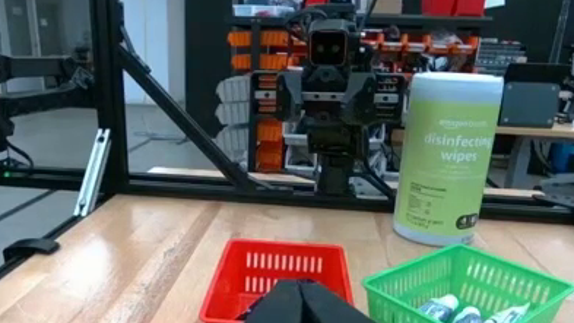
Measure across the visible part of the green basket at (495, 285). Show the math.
Real size ~ 16.1 cm
Opposite edges: (363, 286), (556, 310)
Apparent size = sqrt((556 - 363)**2 + (310 - 286)**2) = 194 px
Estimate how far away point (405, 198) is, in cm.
63.1
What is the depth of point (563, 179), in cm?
341.1
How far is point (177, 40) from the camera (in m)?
4.708
